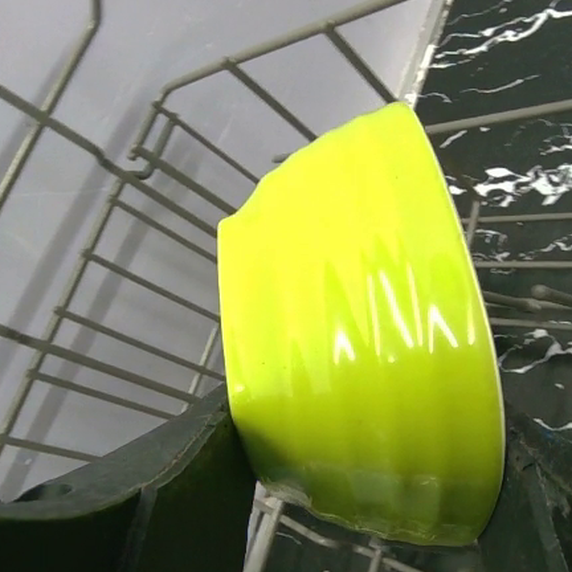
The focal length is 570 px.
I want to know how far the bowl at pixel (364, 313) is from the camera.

0.095 m.

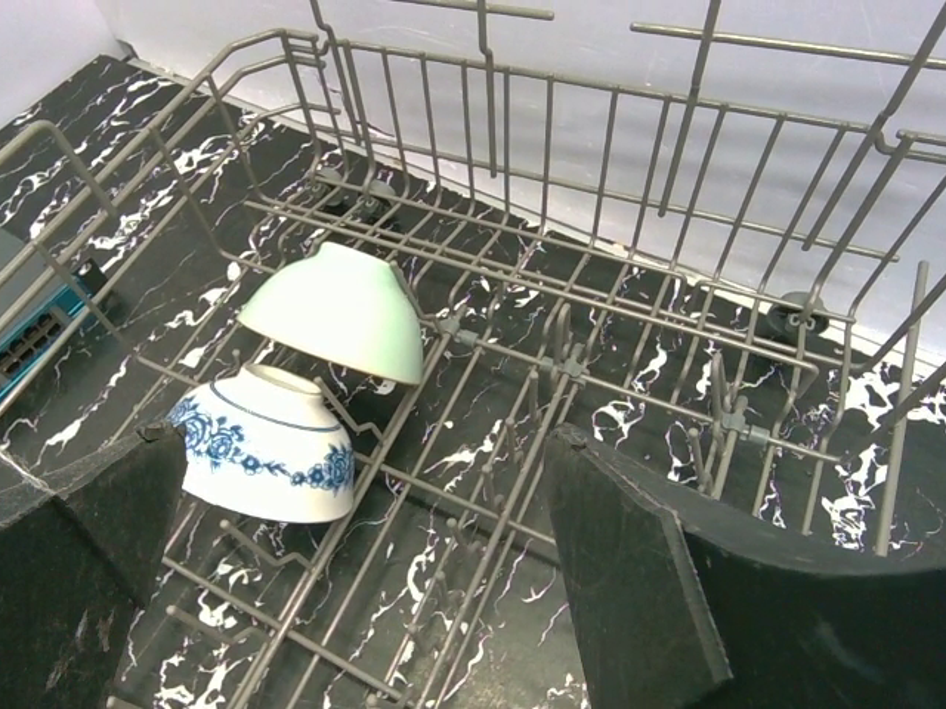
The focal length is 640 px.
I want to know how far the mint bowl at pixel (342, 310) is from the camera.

0.352 m.

